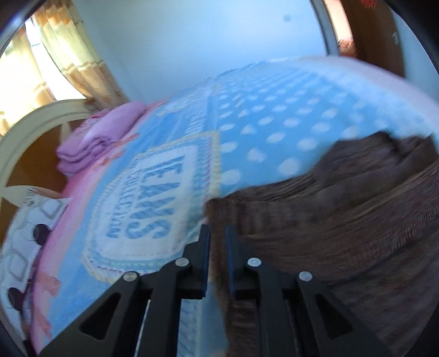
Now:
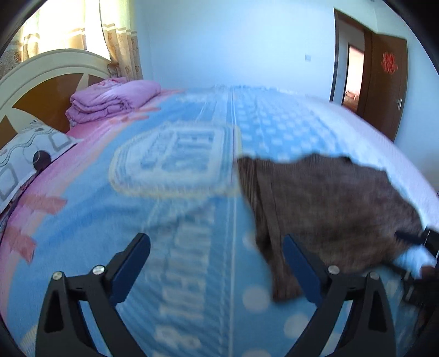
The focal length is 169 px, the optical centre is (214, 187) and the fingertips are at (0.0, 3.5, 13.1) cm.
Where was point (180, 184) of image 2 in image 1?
[139, 261]
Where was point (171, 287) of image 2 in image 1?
out of view
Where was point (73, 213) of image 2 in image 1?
[64, 299]
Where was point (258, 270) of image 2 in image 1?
out of view
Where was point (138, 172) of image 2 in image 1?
[106, 244]
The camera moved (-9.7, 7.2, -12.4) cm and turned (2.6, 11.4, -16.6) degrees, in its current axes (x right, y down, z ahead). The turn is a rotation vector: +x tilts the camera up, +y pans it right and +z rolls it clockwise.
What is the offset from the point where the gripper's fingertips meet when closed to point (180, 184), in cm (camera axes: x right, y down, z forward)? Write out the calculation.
Match in image 1: (139, 261)
Lens distortion: too large to triangulate
Depth by eye: about 28.1 cm
Right of the camera = (x - centre x) * depth / focal length = (180 - 214) * 28.1 / 169 = -5.7 cm
Down from the camera = (y - centre y) * depth / focal length = (184 - 187) * 28.1 / 169 = -0.5 cm
From the fingertips = (right, down, depth) - fingertips = (-5.7, -0.5, 28.1) - (0.0, 3.5, 13.1) = (-5.7, -4.0, 15.0) cm
Between the fingers? no
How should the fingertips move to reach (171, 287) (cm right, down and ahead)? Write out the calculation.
Match in image 1: out of view, so can't triangulate
Depth by eye: about 15.4 cm
Right of the camera: about -4.6 cm
Down from the camera: about 10.6 cm
From the fingertips = (right, down, depth) - fingertips = (-4.6, 10.6, 15.4) - (0.0, 3.5, 13.1) = (-4.6, 7.1, 2.3) cm
Between the fingers? no
